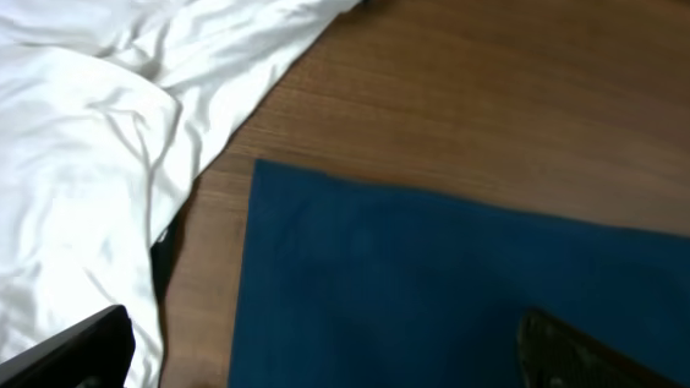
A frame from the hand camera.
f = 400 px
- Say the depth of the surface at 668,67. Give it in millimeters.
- 357 millimeters
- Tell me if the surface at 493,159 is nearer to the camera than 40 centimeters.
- Yes
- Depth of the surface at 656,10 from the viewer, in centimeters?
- 35.8 centimeters
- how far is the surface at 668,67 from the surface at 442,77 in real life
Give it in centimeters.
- 21.4 centimeters
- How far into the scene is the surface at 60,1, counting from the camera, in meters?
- 0.248 meters
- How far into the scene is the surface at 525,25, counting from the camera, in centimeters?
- 33.1 centimeters
